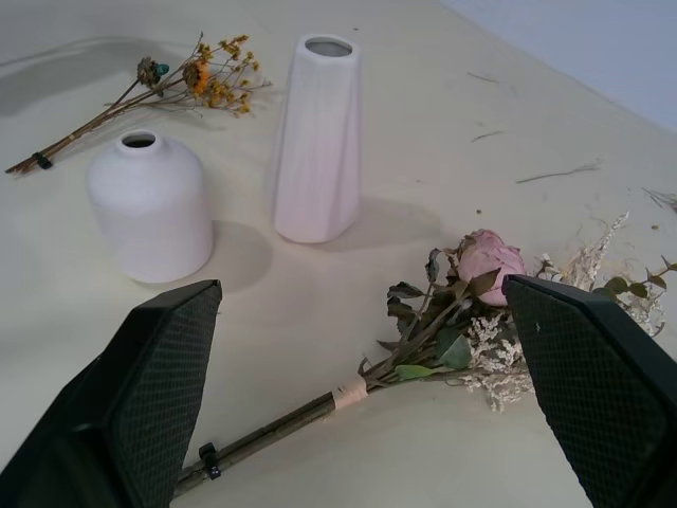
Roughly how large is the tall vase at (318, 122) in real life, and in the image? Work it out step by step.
Actual size ≈ 14.7 cm
Edge pixels: (314, 242), (321, 35)
Size in the image = √((321 − 314)² + (242 − 35)²) = 207 px
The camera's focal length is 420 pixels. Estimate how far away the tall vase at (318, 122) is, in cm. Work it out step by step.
Distance from the camera = focal length × actual size ÷ size in the image = 420 × 14.7 ÷ 207 = 29.8 cm
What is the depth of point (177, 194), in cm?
25.6
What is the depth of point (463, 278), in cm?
26.5
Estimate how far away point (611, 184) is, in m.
0.47
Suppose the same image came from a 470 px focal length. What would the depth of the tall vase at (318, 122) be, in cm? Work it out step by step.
Distance from the camera = focal length × actual size ÷ size in the image = 470 × 14.7 ÷ 207 = 33.4 cm
